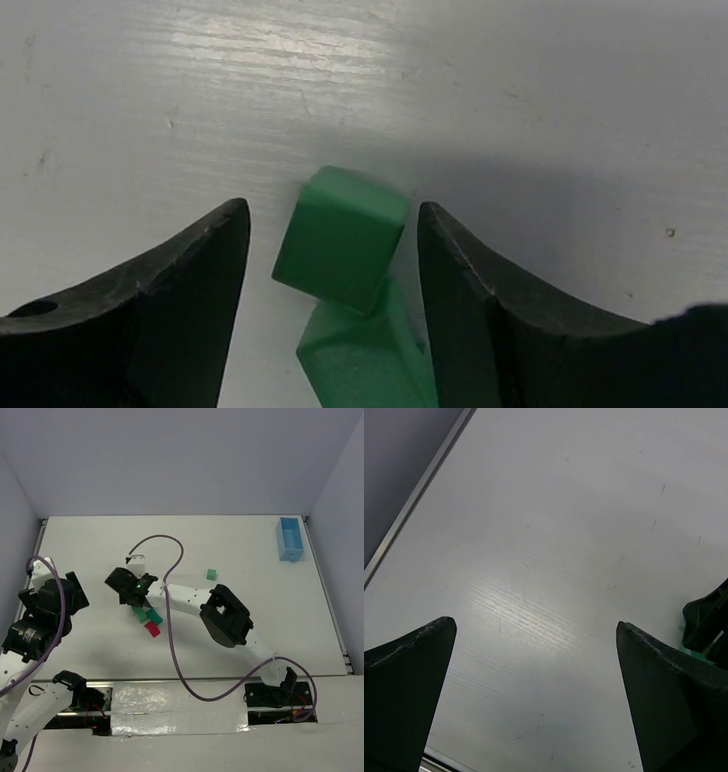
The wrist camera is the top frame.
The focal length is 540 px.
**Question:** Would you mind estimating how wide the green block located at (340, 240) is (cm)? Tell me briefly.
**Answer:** The real-world width of the green block located at (340, 240) is close to 2.8 centimetres.

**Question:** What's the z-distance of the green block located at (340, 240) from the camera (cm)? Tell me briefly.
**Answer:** The distance between the lens and the green block located at (340, 240) is 14.5 centimetres.

